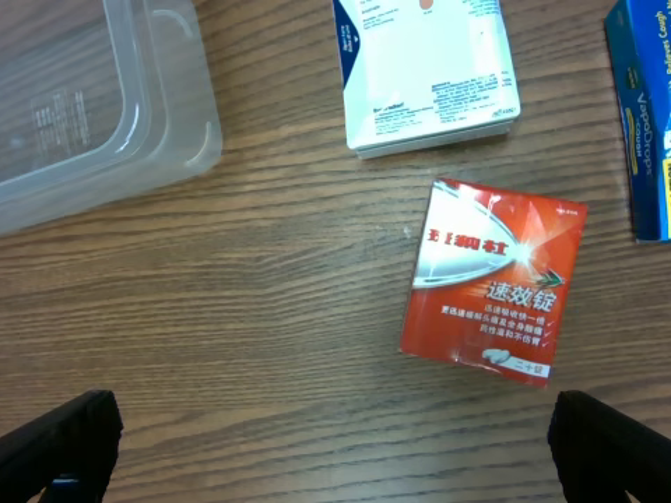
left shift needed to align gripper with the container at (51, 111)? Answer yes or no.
Yes

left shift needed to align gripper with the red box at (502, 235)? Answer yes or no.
No

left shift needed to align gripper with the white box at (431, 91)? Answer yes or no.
No

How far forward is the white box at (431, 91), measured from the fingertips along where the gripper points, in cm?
Close to 15 cm.

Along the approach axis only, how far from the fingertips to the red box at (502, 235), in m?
About 0.12 m.

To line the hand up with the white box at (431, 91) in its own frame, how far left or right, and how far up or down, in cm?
Shift 5 cm right and 5 cm up.

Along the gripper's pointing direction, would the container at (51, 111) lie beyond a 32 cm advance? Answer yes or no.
No

